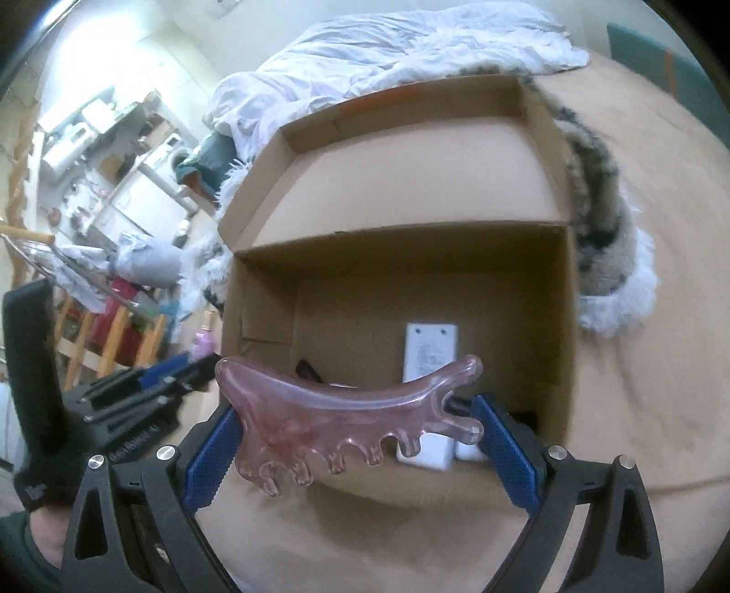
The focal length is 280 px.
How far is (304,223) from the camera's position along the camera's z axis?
22.1cm

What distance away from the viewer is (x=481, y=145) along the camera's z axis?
19.0cm

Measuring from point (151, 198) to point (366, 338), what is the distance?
9.179ft

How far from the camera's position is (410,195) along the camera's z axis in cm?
18.7

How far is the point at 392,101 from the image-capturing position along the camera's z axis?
23.7cm

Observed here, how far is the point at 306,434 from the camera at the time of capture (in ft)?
0.321

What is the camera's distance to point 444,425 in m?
0.094

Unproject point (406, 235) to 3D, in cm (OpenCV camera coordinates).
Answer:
(2.9, -5.4, 18.4)

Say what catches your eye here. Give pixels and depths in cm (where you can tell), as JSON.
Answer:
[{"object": "white charger block", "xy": [429, 452], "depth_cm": 19.9}, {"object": "open cardboard box", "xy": [397, 201], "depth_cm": 18.9}, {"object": "translucent pink comb-shaped scraper", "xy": [347, 422], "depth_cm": 9.6}, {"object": "tan bed", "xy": [662, 365]}]

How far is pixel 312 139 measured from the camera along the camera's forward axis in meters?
0.300

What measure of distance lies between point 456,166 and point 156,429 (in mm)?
259

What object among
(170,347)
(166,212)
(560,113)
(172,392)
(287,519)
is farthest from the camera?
(166,212)

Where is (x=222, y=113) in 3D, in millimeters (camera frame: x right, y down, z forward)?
(-321, -460, 457)

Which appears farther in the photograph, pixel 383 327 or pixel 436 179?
pixel 383 327

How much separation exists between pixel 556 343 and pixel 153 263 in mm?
2101

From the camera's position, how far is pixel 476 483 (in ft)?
0.563

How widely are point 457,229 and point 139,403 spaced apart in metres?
0.213

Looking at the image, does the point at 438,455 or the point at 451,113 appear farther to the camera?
the point at 451,113
